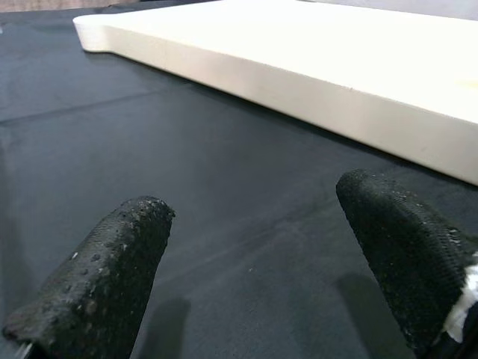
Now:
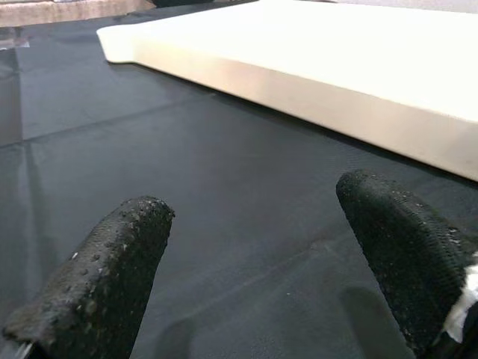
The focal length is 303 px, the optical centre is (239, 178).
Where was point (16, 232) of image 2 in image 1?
out of view
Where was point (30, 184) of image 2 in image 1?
out of view
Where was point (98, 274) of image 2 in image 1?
on the gripper
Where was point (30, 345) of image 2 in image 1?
on the gripper
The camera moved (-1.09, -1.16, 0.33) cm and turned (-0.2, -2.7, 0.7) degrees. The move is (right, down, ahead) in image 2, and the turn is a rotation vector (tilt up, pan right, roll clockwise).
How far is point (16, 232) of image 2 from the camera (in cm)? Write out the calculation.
Same point in image 1: out of view, so can't triangulate
Depth ≈ 18.3 cm
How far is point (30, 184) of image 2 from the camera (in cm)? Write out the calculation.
Same point in image 1: out of view, so can't triangulate
Depth ≈ 22.0 cm
